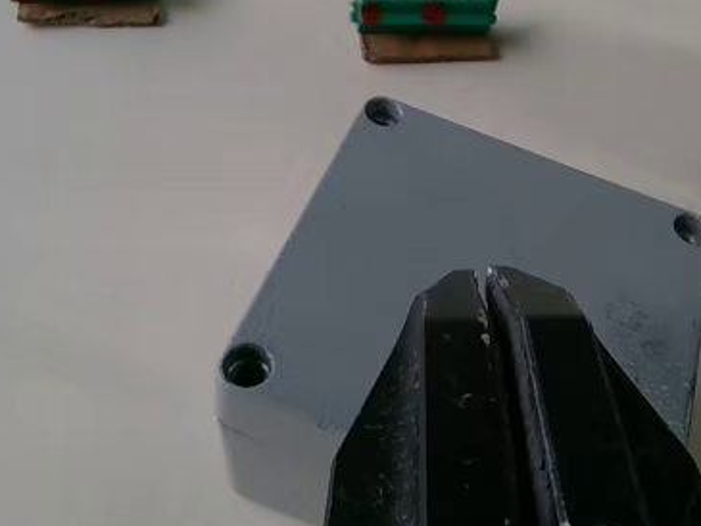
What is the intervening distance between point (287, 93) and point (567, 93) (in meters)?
0.093

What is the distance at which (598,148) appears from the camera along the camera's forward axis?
0.235 metres

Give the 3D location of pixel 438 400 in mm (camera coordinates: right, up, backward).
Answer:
(8, -12, -66)

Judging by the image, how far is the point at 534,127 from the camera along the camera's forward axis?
0.237 meters

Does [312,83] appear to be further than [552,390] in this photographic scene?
Yes

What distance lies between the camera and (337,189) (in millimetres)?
147

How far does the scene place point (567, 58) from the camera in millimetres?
257

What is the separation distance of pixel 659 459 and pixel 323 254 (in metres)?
0.082

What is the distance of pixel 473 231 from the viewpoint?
5.69 inches

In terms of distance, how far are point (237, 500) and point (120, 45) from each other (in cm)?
14.7

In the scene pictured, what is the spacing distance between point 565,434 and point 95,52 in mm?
214

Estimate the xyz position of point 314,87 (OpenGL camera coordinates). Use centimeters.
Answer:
(-1.1, 5.5, -23.7)

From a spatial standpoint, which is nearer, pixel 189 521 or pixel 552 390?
pixel 552 390

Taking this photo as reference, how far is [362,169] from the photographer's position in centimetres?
15.0

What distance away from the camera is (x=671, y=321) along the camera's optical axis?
0.135 meters

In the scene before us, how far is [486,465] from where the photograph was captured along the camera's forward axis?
0.061 metres

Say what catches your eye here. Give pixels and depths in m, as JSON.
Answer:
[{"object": "lid", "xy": [446, 191], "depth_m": 0.149}]

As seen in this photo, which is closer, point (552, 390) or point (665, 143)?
point (552, 390)
